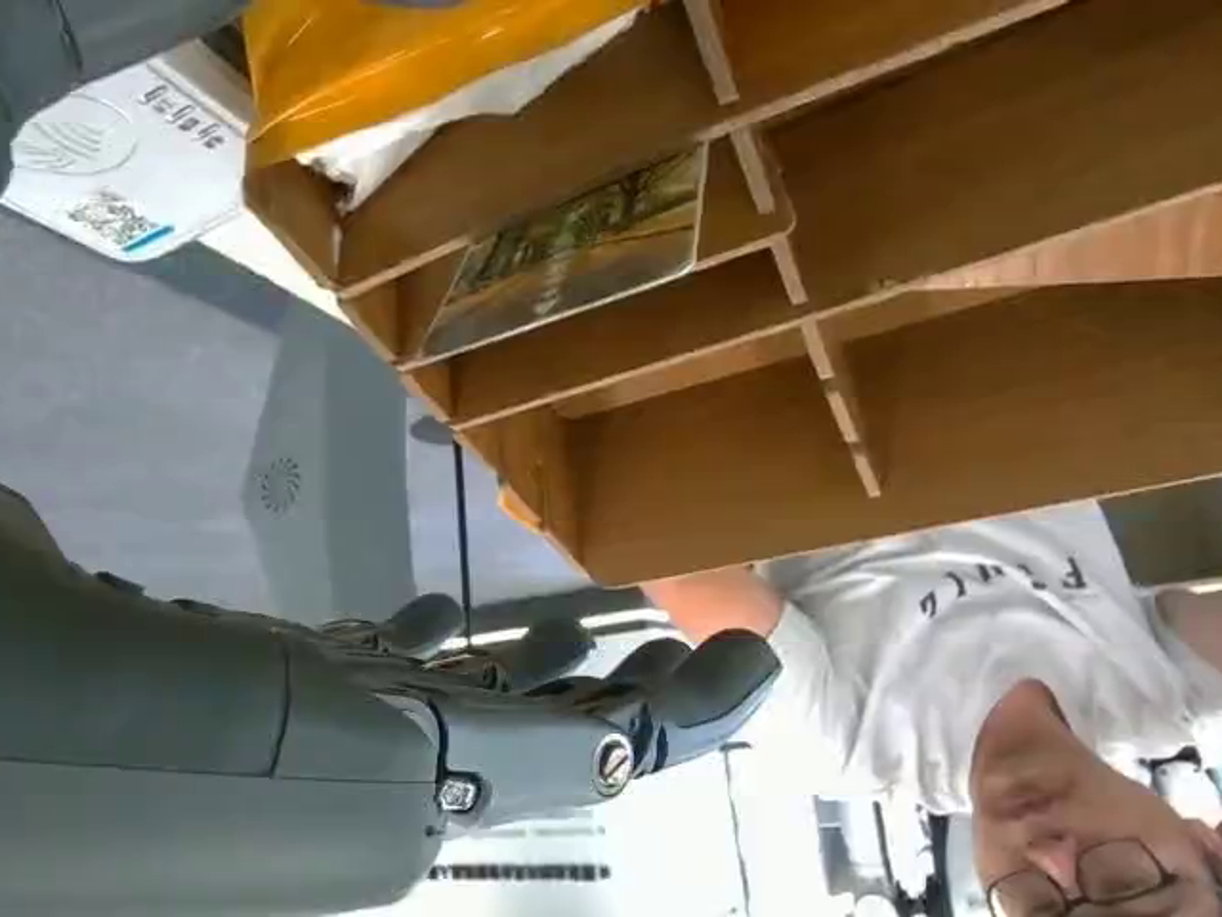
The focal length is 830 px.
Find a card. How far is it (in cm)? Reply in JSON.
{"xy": [579, 251], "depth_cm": 15.1}
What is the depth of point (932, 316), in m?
0.244
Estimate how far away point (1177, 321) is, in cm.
21.4
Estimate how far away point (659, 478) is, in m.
0.274
